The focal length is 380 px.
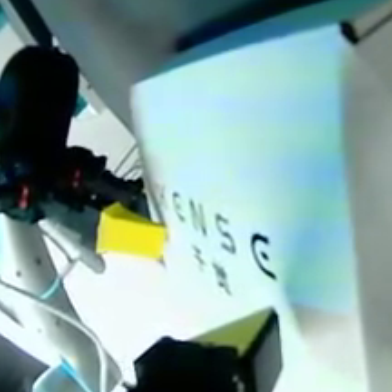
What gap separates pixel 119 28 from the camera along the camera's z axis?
1.003 feet

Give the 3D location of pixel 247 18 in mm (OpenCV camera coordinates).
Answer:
(18, -75, 149)

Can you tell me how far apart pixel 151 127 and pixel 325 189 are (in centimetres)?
14.1

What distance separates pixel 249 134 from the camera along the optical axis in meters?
0.103

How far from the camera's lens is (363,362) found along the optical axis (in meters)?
0.087

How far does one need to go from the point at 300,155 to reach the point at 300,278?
3.7 centimetres

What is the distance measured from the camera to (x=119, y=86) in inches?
19.39

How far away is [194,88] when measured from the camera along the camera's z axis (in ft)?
0.431

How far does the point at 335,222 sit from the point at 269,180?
2.5 centimetres

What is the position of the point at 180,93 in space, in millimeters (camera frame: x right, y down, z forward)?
(-7, -39, 147)

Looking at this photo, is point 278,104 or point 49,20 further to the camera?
point 49,20

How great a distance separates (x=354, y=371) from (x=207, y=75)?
10.0 centimetres

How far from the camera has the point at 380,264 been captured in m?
0.079

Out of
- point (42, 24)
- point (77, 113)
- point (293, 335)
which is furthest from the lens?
point (77, 113)

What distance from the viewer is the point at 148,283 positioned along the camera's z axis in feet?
10.917

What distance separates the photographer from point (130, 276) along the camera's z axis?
328.9 centimetres

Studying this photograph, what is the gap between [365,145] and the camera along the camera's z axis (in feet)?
0.229

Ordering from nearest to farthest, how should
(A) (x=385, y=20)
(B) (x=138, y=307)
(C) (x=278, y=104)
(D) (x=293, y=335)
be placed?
(A) (x=385, y=20) → (C) (x=278, y=104) → (D) (x=293, y=335) → (B) (x=138, y=307)

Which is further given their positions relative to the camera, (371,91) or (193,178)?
(193,178)

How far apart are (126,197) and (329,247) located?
231 millimetres

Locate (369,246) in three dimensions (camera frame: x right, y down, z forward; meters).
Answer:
(0.037, 0.012, 0.077)

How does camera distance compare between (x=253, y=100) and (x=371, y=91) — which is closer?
(x=371, y=91)

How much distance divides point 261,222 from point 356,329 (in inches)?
1.62
